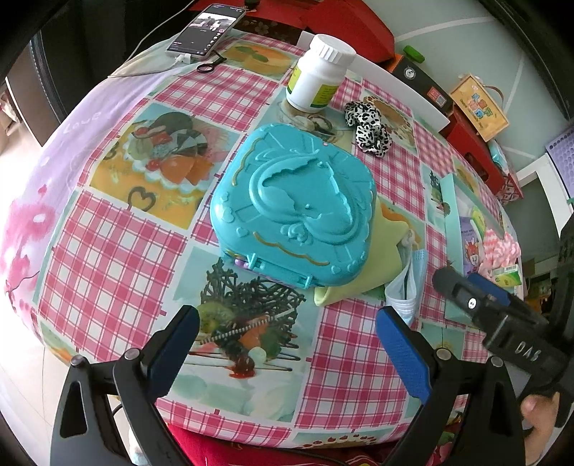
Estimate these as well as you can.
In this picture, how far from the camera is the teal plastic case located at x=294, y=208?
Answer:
Its depth is about 3.7 inches.
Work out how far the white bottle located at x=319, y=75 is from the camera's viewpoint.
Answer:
Maybe 7.2 inches.
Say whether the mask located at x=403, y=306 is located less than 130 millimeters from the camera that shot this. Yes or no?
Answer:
no
